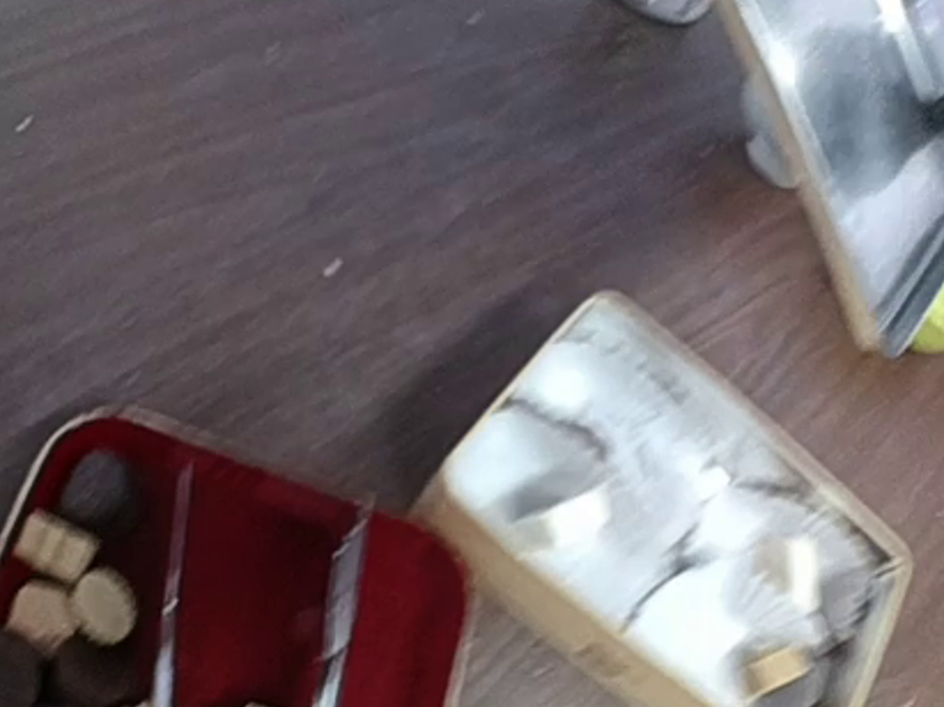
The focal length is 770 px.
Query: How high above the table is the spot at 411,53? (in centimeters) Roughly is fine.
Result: Its height is 0 cm.
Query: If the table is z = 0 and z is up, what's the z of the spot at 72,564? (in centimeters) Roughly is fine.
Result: It's 2 cm up.
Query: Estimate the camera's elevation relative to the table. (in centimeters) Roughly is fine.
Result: The camera is at 29 cm.
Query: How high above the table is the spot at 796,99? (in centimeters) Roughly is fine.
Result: Its height is 17 cm.
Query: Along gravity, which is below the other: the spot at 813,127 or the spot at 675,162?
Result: The spot at 675,162 is lower.
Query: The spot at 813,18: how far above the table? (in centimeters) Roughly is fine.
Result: Its height is 19 cm.
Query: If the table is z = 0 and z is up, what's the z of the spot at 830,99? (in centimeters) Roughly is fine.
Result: Its height is 17 cm.
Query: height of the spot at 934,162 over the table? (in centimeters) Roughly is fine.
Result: It's 15 cm up.
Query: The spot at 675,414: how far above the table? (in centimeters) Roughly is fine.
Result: It's 2 cm up.
